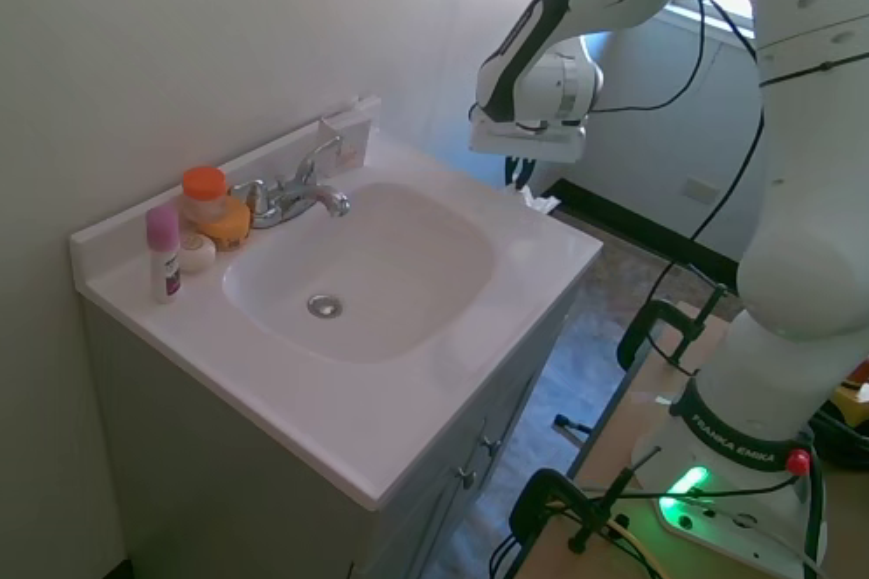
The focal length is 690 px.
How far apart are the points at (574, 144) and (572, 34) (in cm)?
34.0
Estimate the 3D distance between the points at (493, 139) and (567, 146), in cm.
12.4
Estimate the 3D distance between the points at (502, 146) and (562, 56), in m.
0.217
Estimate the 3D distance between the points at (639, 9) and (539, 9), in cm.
12.1
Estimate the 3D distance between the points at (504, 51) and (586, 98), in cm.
14.5
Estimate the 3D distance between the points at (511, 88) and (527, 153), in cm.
25.6
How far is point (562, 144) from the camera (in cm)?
117.1
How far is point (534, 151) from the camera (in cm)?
118.8
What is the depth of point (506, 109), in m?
0.979
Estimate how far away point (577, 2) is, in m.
0.817
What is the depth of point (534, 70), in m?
0.921
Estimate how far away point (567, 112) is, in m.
1.007
